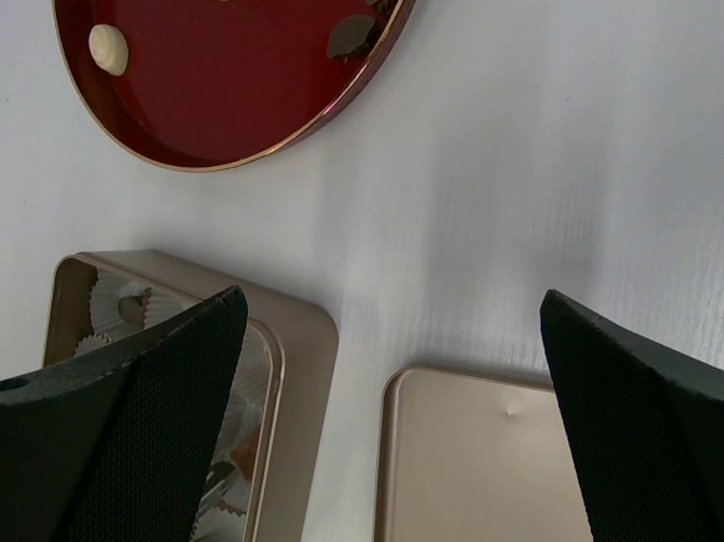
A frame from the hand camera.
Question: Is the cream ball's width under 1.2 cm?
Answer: no

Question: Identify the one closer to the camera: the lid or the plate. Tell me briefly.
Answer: The lid, it seems.

